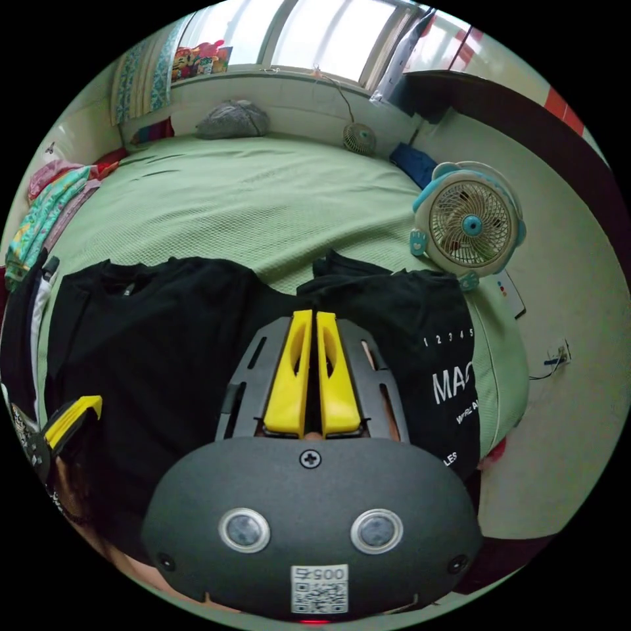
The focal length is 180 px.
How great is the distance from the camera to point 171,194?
319 mm

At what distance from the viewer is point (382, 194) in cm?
54.3

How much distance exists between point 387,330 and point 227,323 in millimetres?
189

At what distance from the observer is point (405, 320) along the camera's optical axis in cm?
21.2

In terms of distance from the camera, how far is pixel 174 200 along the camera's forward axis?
31.1 centimetres

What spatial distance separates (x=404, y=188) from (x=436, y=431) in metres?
0.914

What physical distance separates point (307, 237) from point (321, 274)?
10.1 centimetres

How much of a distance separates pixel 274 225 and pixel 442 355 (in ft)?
1.197

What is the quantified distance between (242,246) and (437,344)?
1.132 feet

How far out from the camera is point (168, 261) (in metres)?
0.236

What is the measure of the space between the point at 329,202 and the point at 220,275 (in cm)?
34.8

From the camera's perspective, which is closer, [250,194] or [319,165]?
[250,194]

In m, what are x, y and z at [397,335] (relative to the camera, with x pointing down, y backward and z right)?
(0.017, -0.200, 0.092)

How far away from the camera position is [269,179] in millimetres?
440

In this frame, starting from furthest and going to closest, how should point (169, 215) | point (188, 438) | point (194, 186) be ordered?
point (194, 186), point (169, 215), point (188, 438)

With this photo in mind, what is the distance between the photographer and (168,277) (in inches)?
8.73

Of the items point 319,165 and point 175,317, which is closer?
point 175,317

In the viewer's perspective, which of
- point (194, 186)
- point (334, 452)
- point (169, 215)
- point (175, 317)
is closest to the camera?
point (334, 452)

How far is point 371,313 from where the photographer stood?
0.201 meters

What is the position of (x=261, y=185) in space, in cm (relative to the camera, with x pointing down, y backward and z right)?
(-36.2, -40.6, -15.2)

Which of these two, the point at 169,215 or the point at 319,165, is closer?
the point at 169,215

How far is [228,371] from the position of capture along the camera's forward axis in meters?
0.189

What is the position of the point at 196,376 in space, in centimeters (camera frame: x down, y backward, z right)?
(6.2, -17.4, -13.5)
